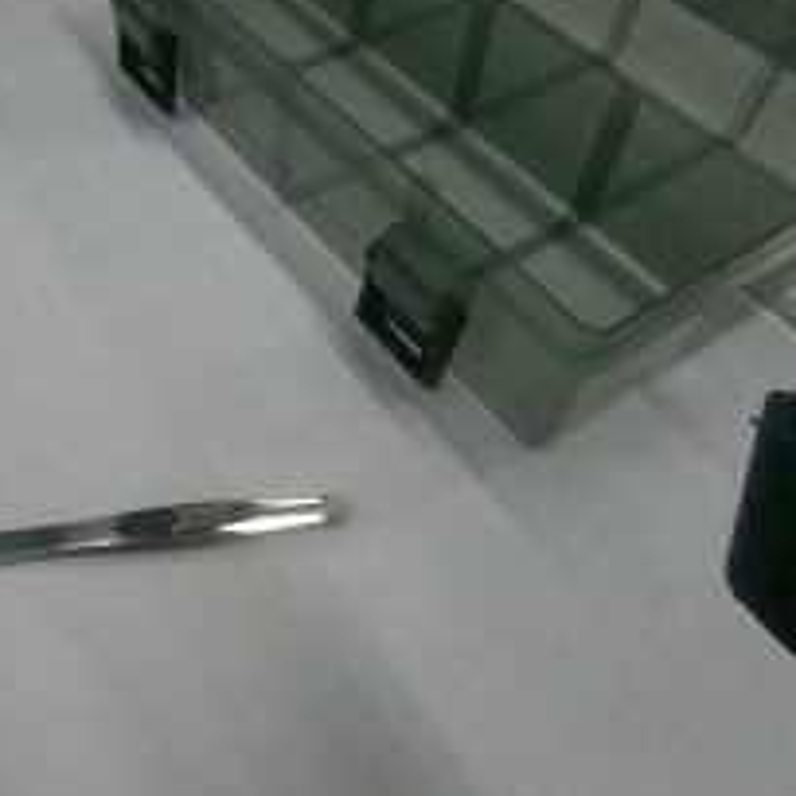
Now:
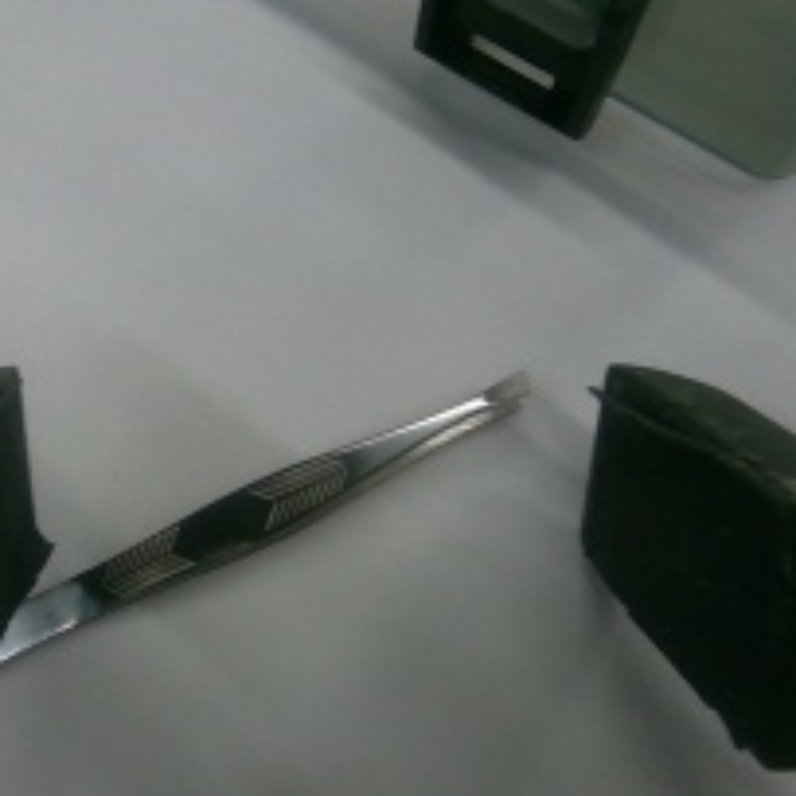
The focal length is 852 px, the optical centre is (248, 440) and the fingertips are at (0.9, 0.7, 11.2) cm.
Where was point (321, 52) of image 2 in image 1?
[306, 304]
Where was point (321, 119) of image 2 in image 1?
[291, 336]
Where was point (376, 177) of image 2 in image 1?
[310, 376]
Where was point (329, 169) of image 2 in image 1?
[285, 363]
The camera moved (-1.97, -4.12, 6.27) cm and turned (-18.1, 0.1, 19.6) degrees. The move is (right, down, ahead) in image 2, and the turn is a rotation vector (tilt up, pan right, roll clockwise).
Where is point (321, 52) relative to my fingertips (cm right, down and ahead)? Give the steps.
Same point in image 1: (306, 304)
Lens distortion: small
With the camera's turn undone = (306, 304) rotated by (18.1, -0.1, -19.6) degrees = (207, -5)
Shift in x = 207 - 321 = -114 px
Pixels from centre = 207 - 248 = -41 px
Depth = (focal length * move right - pixels from centre * move ahead) / shift = (852 * (-1.97) - (-41) * 6.27) / (-114) = (-1678.44 - (-257.07)) / (-114) = -1421.37 / (-114) = 12.5 cm
Right of the camera = (x - centre x) * depth / focal length = (321 - 248) * 12.5 / 852 = 1.1 cm
Down from the camera = (y - centre y) * depth / focal length = (52 - 440) * 12.5 / 852 = -5.7 cm
Offset = (right, down, depth) - fingertips = (1.1, -5.7, 12.5) - (0.9, 0.7, 11.2) = (0.2, -6.4, 1.3) cm
Is that point where the fingertips would close? no
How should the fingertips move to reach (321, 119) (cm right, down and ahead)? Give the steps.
Same point in image 1: (291, 336)
Lens distortion: small
With the camera's turn undone = (291, 336) rotated by (18.1, -0.1, -19.6) degrees = (204, 38)
Shift in x = 204 - 321 = -117 px
Pixels from centre = 204 - 248 = -44 px
Depth = (focal length * move right - pixels from centre * move ahead) / shift = (852 * (-1.97) - (-44) * 6.27) / (-117) = (-1678.44 - (-275.88)) / (-117) = -1402.56 / (-117) = 12.0 cm
Right of the camera = (x - centre x) * depth / focal length = (321 - 248) * 12.0 / 852 = 1.0 cm
Down from the camera = (y - centre y) * depth / focal length = (119 - 440) * 12.0 / 852 = -4.5 cm
Offset = (right, down, depth) - fingertips = (1.0, -4.5, 12.0) - (0.9, 0.7, 11.2) = (0.1, -5.2, 0.8) cm
Is that point where the fingertips would close? no
